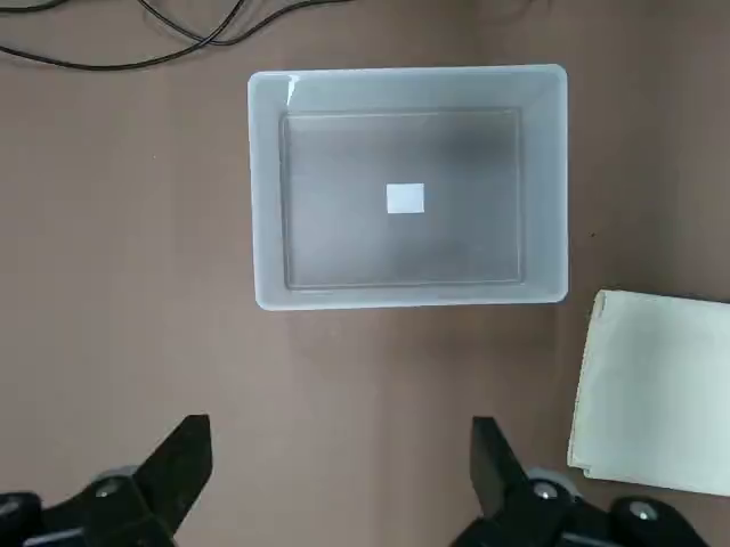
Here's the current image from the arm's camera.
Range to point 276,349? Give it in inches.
22.1 inches
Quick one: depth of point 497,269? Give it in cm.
55.8 centimeters
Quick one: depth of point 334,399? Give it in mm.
564 millimeters
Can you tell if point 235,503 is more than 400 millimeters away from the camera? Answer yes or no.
yes
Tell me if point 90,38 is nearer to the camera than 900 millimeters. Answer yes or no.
yes
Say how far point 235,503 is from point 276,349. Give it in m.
0.212 meters
